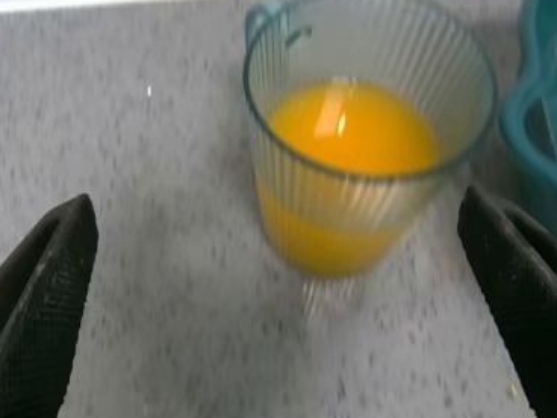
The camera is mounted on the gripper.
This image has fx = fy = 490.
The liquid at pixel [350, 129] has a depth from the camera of 8.3 inches.
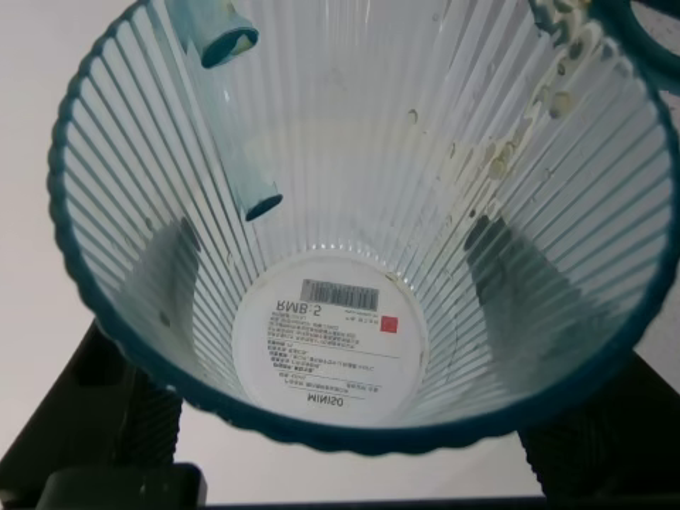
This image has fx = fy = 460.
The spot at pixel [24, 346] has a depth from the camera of 11.1 inches.
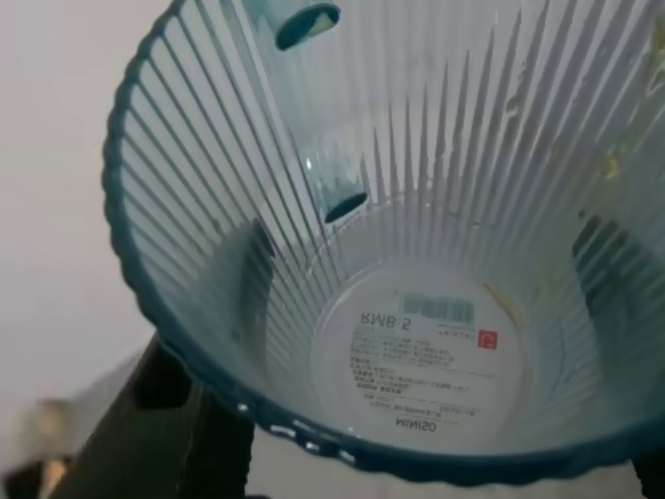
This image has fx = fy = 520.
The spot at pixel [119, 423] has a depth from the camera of 3.2 inches.
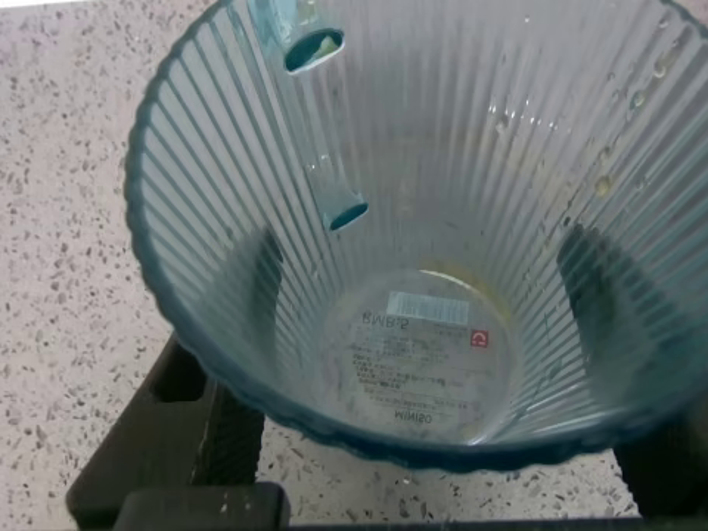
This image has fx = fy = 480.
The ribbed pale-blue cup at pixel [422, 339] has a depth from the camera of 6.6 inches.
